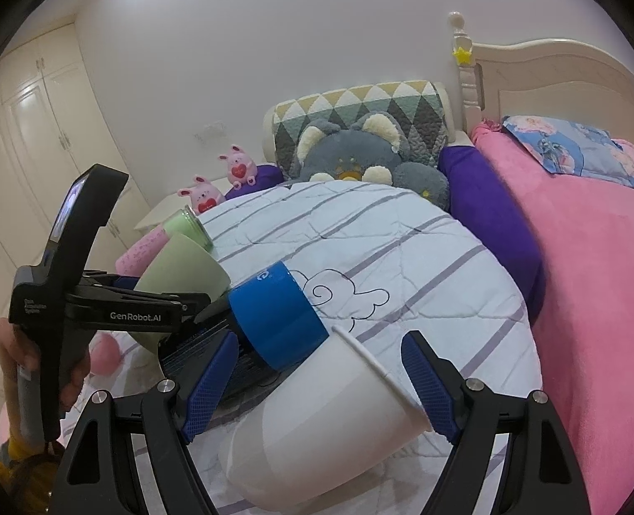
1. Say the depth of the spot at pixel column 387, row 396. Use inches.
3.2 inches
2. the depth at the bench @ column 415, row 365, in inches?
The camera can't see the bench from here.
